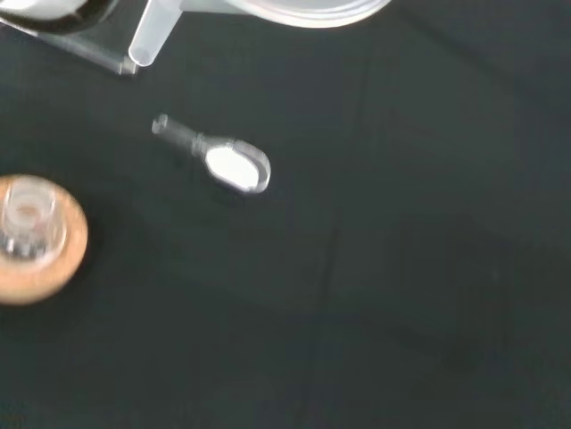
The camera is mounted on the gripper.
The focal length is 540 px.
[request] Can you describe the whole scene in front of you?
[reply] You are looking down at a dark, mostly empty surface. A small clear glass piece with white material inside lies toward the upper left, and a clear glass item sits on a round tan base at the left edge. Parts of a translucent container with a handle and other items are visible along the top.
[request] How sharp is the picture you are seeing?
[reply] Somewhat blurry
[request] Please report the distance between the lens and the spot at pixel 154,281. Tell me briefly.
[reply] 41 centimetres.
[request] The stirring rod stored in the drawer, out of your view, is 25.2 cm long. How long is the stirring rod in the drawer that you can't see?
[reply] 25.2 cm
[request] The point at 27,219 is how far from the camera? Tell me briefly.
[reply] 32 centimetres, roughly.
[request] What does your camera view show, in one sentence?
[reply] It shows a dark surface with a small clear glass piece holding something white, a clear glass item on a round tan base, and some partly visible containers along the top edge.
